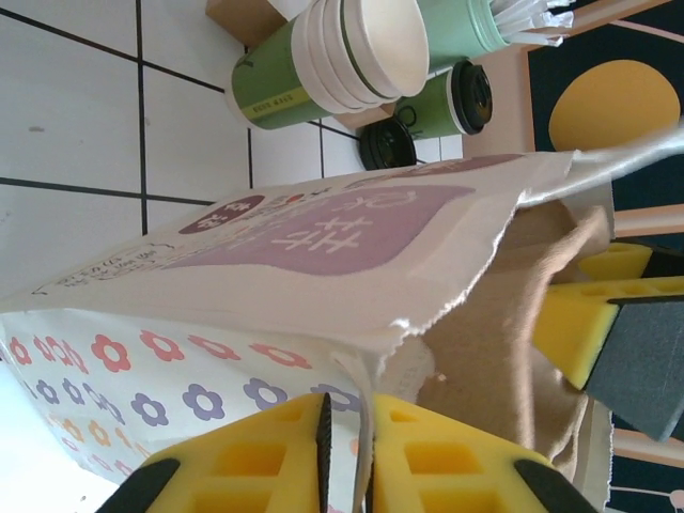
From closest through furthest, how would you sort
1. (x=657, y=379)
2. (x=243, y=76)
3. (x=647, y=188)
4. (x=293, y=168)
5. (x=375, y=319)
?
1. (x=375, y=319)
2. (x=657, y=379)
3. (x=243, y=76)
4. (x=293, y=168)
5. (x=647, y=188)

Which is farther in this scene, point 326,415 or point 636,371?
point 636,371

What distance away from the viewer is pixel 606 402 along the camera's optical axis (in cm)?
15.4

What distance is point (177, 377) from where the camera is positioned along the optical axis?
0.126 metres

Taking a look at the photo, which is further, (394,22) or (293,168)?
(293,168)

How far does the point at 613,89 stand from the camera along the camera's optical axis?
0.680 m

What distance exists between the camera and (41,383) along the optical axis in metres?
0.210

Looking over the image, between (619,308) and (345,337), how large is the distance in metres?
0.121

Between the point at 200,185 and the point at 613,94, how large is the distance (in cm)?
68.5

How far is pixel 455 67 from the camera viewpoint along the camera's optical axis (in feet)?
1.631

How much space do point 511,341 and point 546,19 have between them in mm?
453

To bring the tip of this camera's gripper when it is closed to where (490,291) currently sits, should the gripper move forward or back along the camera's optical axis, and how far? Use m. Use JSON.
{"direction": "forward", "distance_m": 0.020}

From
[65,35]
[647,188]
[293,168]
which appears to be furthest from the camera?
[647,188]

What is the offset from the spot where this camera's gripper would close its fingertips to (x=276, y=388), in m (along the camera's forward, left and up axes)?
(0.009, 0.017, 0.003)

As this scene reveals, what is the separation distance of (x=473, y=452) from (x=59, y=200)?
0.935 feet

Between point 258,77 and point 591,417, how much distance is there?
12.34 inches

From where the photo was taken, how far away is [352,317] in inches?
3.00

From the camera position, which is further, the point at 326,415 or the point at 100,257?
the point at 100,257

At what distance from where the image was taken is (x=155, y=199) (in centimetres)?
31.1

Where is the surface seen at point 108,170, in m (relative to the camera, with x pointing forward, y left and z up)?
(0.286, 0.158, 0.060)

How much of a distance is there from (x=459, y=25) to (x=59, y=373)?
50.2 cm

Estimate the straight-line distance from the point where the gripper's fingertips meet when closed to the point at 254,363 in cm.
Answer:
2.4

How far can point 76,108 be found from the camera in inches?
10.74

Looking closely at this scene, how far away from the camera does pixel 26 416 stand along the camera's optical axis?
242 mm

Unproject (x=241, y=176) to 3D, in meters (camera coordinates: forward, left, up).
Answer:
(0.374, 0.088, 0.073)

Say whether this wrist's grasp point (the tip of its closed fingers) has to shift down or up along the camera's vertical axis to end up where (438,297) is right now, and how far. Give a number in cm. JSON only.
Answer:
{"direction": "up", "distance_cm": 2.7}

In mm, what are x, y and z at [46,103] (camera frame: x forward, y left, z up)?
(259, 182, 97)
